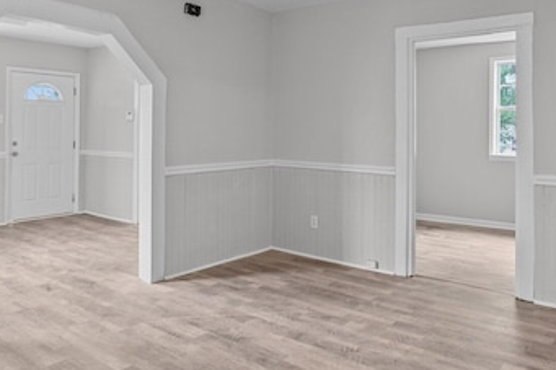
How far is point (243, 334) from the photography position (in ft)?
10.3

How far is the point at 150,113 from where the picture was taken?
155 inches

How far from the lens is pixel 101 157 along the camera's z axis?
22.6ft

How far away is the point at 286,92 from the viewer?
5.06 meters

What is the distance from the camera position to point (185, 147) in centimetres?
427

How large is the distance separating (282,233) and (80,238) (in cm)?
231

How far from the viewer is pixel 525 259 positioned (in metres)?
3.81

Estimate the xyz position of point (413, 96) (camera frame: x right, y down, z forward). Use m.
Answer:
(1.18, -0.78, 4.27)

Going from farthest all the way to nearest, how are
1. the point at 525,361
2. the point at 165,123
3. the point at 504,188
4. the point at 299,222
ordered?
1. the point at 504,188
2. the point at 299,222
3. the point at 165,123
4. the point at 525,361

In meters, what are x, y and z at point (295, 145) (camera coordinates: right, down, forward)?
(0.18, -0.42, 5.05)

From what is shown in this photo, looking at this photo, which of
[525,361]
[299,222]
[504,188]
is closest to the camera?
[525,361]

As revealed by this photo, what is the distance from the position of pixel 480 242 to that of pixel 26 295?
15.2 ft

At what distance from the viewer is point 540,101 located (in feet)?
12.0

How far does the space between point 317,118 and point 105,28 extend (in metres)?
2.20

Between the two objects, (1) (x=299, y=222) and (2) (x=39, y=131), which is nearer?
(1) (x=299, y=222)

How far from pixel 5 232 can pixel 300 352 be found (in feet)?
14.7

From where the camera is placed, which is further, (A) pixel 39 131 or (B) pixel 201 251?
(A) pixel 39 131

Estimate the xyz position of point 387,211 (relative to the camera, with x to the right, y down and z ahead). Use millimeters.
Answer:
(974, 216, 4488)

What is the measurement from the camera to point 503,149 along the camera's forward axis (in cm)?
648

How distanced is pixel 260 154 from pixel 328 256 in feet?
4.03

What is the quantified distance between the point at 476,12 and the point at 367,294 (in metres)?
2.39

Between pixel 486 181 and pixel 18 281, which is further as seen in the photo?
pixel 486 181

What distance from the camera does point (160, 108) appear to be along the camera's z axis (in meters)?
3.98
